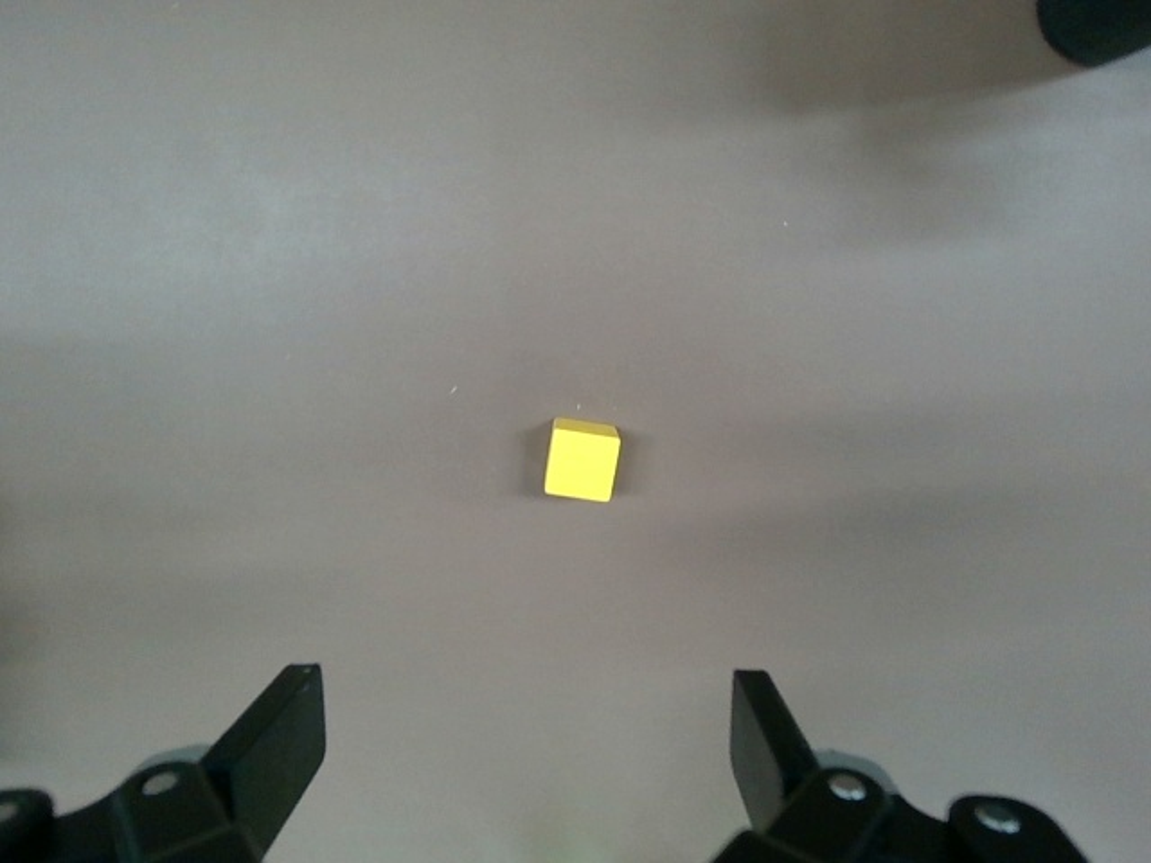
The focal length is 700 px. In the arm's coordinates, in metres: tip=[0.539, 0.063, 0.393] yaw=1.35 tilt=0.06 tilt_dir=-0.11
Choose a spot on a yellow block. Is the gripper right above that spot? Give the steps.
Yellow block: at (585, 448)
Going straight down, the gripper lands at: (557, 434)
Offset right in the image ≈ 0.020 m
Offset up in the image ≈ -0.011 m
Image right, in the arm's axes = (cos(yaw), sin(yaw)) = (cos(1.35), sin(1.35)) = (0.219, 0.976)
Image up, in the arm's axes = (-sin(yaw), cos(yaw)) = (-0.976, 0.219)
Move = offset right × image right + offset up × image up = 0.020 × (0.219, 0.976) + (-0.011) × (-0.976, 0.219) = (0.015, 0.017) m
Goal = tip + move = (0.539, 0.063) + (0.015, 0.017) = (0.554, 0.080) m
Length of the move = √(0.015² + 0.017²) = 0.023 m
Lined up (within 0.02 m)? 0.023 ≥ 0.02, so no
